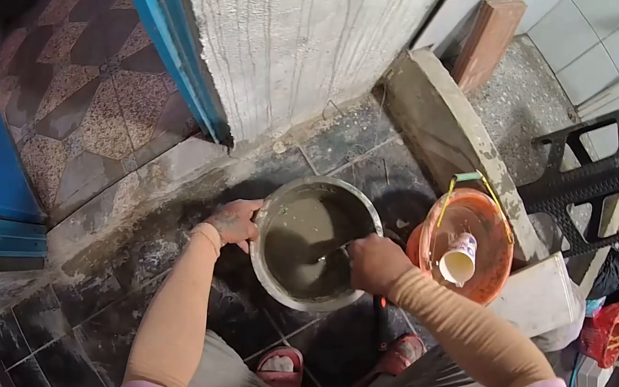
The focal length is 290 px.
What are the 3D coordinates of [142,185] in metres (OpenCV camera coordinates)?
(-0.421, -0.022, 0.644)

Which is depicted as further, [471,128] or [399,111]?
[399,111]

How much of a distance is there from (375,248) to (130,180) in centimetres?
61.1

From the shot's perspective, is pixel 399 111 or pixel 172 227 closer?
pixel 172 227

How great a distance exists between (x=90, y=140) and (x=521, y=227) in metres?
1.236

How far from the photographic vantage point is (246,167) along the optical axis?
2.453ft

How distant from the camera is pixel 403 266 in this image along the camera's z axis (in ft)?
1.258

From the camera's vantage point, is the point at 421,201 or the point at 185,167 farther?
the point at 421,201

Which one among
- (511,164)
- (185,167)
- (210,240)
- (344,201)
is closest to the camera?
(210,240)

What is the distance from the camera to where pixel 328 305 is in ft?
1.729

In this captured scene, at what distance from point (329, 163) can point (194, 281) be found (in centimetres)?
52.5

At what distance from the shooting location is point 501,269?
0.611 metres

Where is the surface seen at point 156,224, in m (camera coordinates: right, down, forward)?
(-0.407, 0.082, 0.694)

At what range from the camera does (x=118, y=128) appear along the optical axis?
27.22 inches

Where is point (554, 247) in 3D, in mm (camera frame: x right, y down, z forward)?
(890, 197, 758)

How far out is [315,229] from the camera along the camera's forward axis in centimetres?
64.6

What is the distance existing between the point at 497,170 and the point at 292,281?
578 millimetres

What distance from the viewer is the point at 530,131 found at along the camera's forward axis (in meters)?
0.841

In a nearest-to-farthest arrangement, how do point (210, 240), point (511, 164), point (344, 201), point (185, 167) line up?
1. point (210, 240)
2. point (344, 201)
3. point (185, 167)
4. point (511, 164)

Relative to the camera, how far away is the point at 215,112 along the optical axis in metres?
0.538

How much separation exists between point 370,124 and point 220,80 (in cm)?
53.1

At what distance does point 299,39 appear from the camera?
15.89 inches

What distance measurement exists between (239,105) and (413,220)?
0.563m
